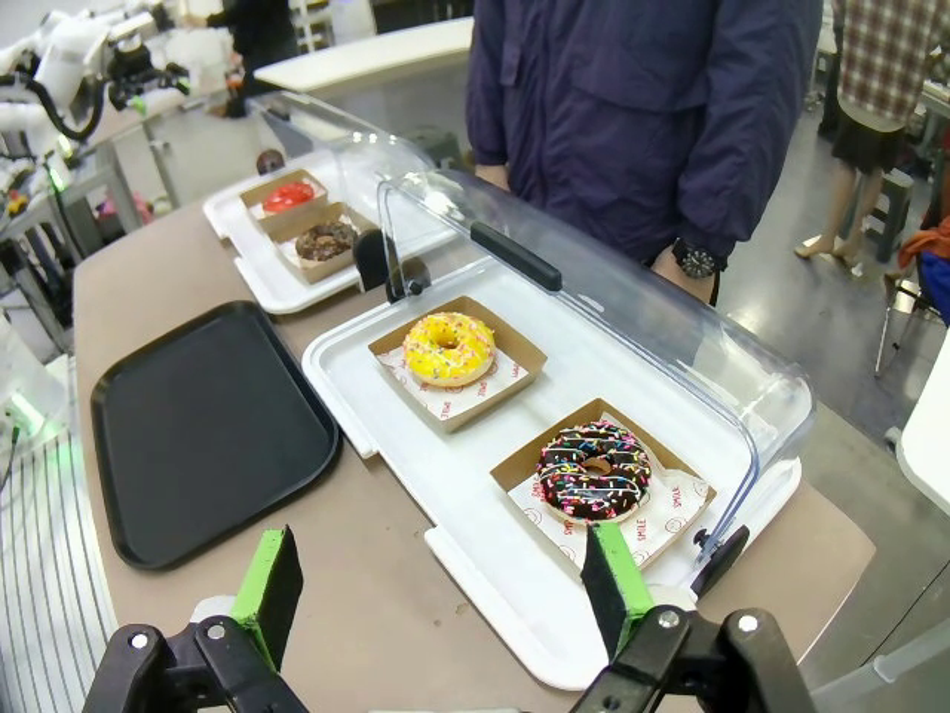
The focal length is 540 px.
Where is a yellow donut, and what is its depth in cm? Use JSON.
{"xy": [450, 345], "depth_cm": 53.2}
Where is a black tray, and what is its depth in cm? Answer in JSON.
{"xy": [213, 430], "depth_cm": 51.9}
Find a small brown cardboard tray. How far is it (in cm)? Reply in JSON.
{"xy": [520, 360], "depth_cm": 53.2}
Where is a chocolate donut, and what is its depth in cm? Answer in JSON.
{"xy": [591, 471], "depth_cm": 40.9}
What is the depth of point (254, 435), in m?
0.509
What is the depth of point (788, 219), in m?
2.206
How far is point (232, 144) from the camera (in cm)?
251.4
